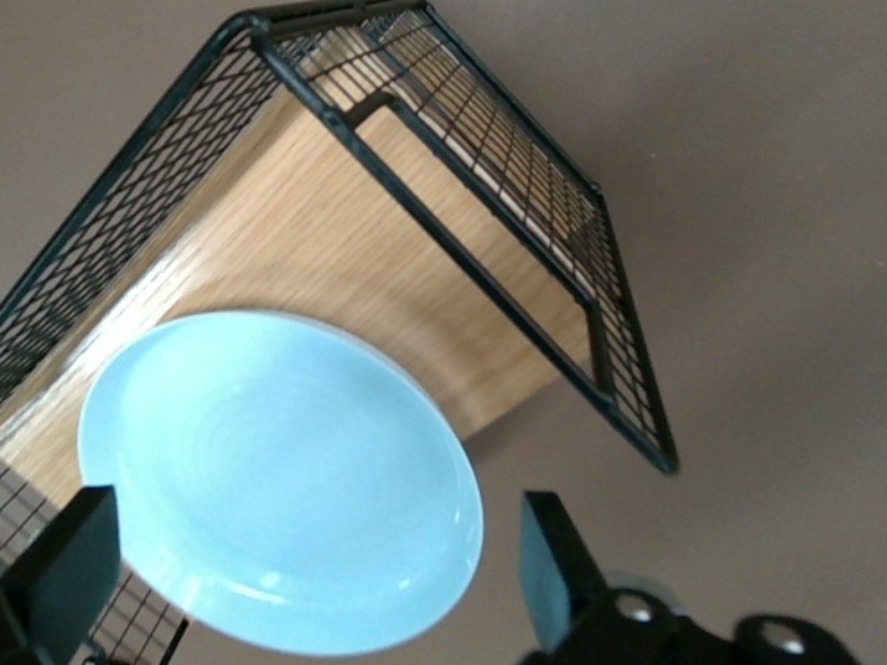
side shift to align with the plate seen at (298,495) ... 0.02 metres left
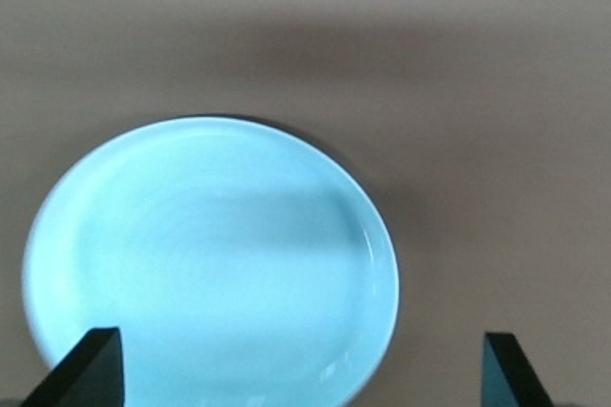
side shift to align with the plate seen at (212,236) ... 0.06 metres left
